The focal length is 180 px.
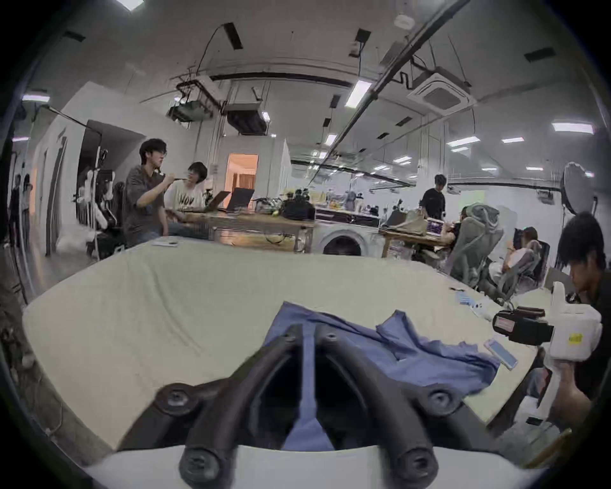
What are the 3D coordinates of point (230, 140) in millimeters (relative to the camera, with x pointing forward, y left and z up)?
(5409, 2676, 3726)

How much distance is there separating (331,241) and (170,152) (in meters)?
5.450

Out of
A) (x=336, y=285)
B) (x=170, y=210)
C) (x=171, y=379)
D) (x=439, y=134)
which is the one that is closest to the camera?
(x=171, y=379)

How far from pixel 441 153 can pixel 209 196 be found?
7.767 meters

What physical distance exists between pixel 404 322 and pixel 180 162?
6.355 metres

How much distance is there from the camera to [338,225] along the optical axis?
1499 mm

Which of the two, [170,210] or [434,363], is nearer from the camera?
[434,363]

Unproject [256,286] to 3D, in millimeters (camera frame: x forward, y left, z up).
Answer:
(629, 180, -147)

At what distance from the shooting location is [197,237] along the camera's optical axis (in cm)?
141.4

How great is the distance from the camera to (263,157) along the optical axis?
228.48 inches

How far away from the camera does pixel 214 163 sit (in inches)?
212.31

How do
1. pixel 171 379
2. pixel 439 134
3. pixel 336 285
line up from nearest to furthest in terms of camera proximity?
pixel 171 379 → pixel 336 285 → pixel 439 134

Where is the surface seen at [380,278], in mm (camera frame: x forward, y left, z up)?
(872, -381, -170)

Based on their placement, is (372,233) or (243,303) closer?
(243,303)

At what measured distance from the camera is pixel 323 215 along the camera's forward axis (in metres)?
1.477

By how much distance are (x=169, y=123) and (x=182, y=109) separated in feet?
1.854

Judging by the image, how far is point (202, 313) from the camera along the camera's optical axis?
1.358 ft

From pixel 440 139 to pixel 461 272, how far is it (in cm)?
690.2

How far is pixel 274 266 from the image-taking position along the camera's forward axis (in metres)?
0.852

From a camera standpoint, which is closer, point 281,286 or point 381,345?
point 381,345

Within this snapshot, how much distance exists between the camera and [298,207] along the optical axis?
4.634ft

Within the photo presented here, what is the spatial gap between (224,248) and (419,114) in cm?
803.9

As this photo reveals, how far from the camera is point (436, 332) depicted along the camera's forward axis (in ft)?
1.428
